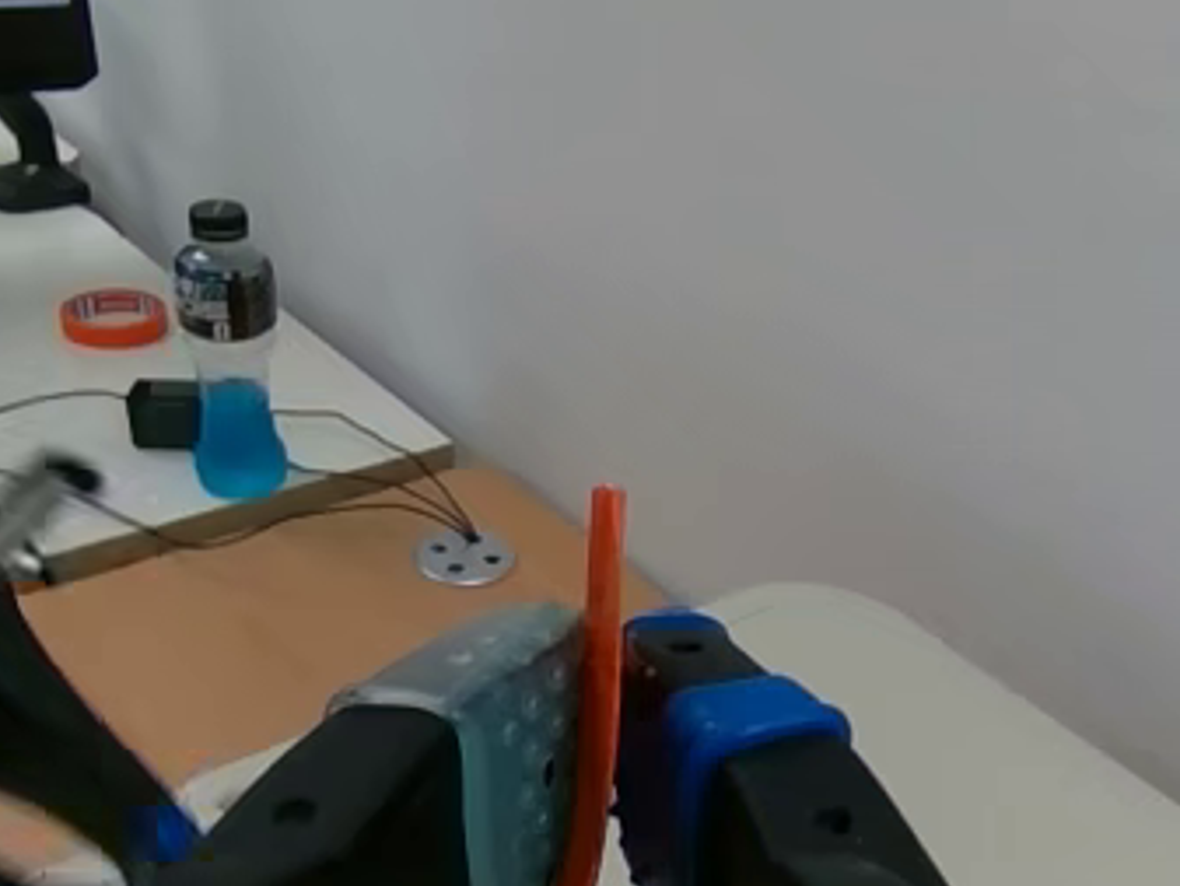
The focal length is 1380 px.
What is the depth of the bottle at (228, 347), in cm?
105.5
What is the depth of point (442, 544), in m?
1.06
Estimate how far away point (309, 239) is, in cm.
126.4
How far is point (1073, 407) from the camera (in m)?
0.72
